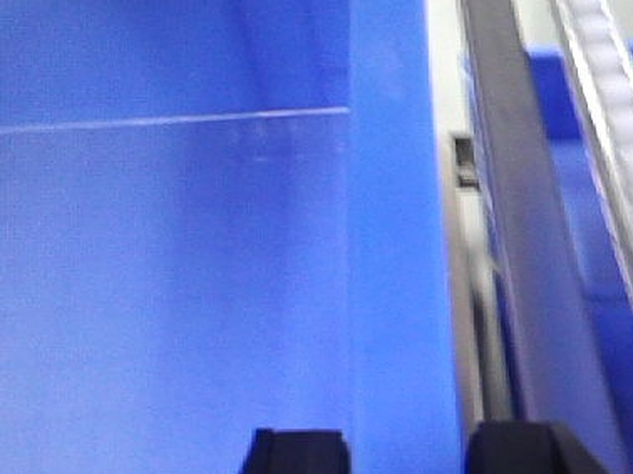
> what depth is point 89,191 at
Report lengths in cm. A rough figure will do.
About 34 centimetres
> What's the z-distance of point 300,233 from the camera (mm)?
About 328 millimetres
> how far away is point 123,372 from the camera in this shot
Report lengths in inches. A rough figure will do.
About 11 inches
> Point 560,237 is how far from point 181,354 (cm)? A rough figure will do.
About 18 centimetres
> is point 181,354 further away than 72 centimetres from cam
Nope
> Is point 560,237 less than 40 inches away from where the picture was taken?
Yep
